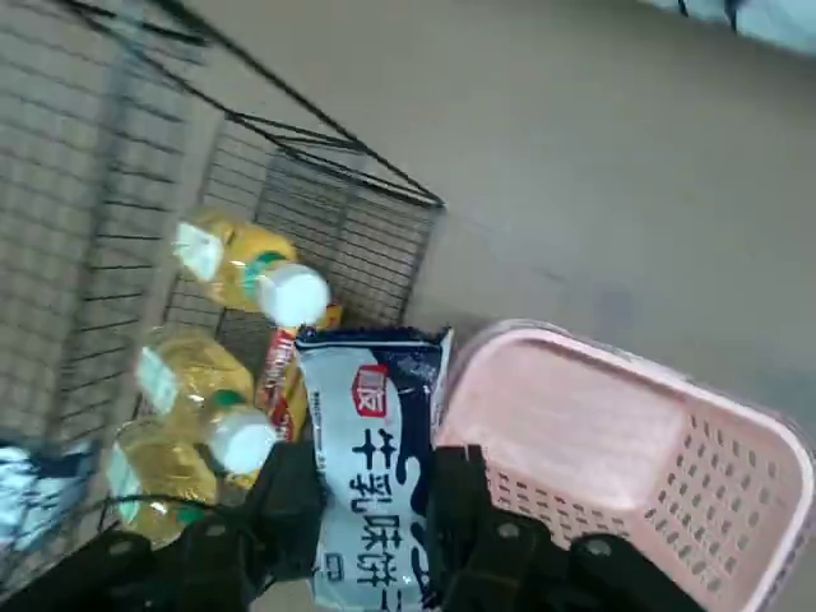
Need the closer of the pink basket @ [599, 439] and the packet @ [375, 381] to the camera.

the packet

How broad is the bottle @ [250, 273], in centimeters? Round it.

around 6 cm

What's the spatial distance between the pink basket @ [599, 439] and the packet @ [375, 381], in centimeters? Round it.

around 50 cm

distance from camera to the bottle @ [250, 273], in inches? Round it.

around 13 in

